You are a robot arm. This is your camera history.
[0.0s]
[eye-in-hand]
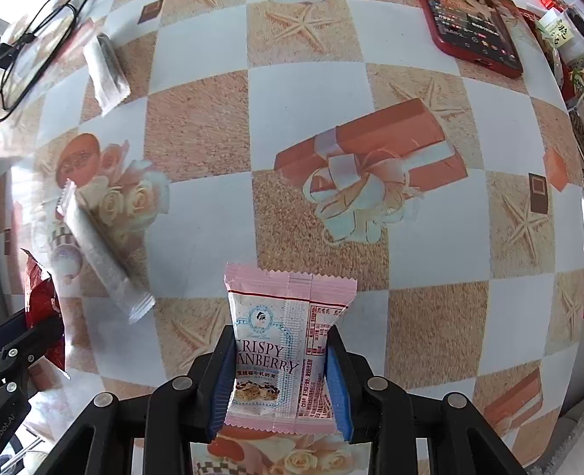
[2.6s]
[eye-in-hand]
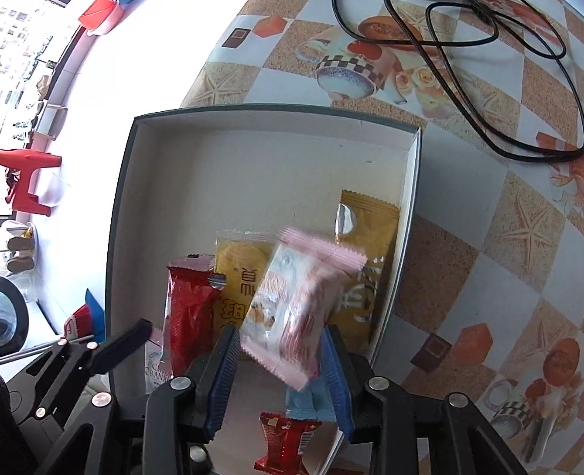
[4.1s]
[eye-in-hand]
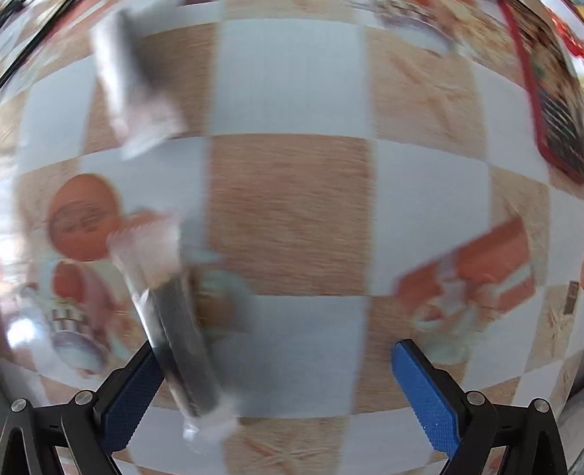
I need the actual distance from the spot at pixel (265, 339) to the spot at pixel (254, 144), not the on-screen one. Approximately 0.082 m.
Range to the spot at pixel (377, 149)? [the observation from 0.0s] Approximately 0.149 m.
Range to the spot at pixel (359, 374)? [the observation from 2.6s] Approximately 0.078 m.
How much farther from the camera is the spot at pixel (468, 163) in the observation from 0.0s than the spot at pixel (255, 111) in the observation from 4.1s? 0.043 m.
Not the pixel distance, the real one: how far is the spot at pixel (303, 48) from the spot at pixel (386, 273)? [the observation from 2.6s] Approximately 0.208 m.
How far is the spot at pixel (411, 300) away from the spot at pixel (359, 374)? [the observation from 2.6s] Approximately 0.116 m.
